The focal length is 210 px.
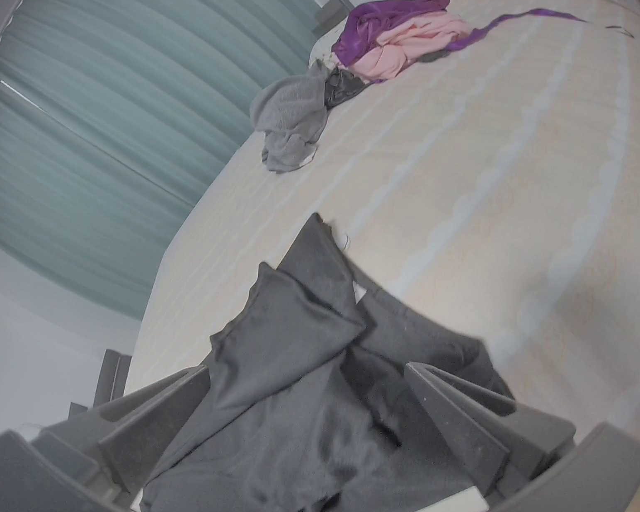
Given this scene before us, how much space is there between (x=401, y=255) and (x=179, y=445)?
0.367m

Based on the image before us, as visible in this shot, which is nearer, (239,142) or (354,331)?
(354,331)

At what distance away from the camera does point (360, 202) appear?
21.4cm

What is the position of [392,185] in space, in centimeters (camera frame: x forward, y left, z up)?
(19.5, -6.9, 6.6)

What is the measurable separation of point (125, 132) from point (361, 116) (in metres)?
1.646

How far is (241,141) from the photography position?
1341mm

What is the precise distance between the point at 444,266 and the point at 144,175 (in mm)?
1801

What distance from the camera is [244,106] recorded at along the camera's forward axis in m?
1.219

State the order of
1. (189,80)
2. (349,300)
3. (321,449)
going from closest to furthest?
(321,449)
(349,300)
(189,80)

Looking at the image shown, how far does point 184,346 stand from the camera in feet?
1.112

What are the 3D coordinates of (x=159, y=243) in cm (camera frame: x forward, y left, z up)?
(151.9, 134.7, 11.7)

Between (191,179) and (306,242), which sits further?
(191,179)

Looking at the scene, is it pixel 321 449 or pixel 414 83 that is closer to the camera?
pixel 321 449

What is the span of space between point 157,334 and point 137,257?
4.889 feet

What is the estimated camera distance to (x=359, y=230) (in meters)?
0.197

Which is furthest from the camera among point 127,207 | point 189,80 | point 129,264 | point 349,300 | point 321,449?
point 129,264

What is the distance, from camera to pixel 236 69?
3.499 feet

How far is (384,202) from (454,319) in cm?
11.9

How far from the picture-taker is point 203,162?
1327mm

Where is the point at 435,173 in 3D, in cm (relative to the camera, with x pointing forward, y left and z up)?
(16.8, -9.9, 7.0)

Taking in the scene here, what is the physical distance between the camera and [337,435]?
4.09 inches

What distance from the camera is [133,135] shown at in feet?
3.341

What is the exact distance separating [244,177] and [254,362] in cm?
56.5
